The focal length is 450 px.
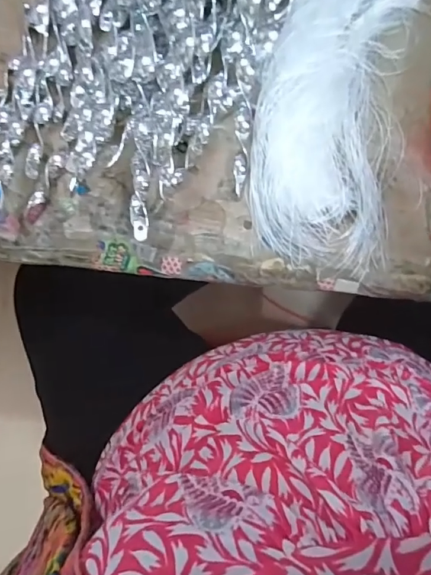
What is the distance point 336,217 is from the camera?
341 mm

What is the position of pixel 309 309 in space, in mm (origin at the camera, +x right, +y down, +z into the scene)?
(217, 49, 1017)

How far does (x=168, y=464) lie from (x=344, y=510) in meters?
0.123

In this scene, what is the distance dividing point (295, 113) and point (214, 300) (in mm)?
696

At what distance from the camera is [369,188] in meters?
0.339

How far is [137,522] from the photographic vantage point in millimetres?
225

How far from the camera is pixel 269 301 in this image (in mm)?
1024

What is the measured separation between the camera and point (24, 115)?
36.0cm

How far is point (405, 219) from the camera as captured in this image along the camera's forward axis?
0.342 meters

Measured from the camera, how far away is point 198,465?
0.906 feet

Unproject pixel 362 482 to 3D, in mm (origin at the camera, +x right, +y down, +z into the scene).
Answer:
(78, 102, 234)

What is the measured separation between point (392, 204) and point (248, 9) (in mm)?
183

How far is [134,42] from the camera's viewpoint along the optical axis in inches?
12.65

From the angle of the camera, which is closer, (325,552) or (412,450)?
(325,552)

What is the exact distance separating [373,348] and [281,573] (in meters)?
0.223

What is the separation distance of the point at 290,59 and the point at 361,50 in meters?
0.059

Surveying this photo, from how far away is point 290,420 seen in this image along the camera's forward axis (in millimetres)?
275

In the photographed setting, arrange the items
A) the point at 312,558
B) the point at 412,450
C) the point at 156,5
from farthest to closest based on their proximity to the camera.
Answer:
the point at 156,5, the point at 412,450, the point at 312,558

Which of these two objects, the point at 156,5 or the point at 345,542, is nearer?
the point at 345,542

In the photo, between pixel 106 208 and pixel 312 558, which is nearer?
pixel 312 558

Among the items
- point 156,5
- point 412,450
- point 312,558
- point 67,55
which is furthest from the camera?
point 67,55

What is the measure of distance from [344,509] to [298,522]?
22mm

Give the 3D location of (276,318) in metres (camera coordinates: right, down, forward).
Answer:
(0.141, 0.070, 1.027)
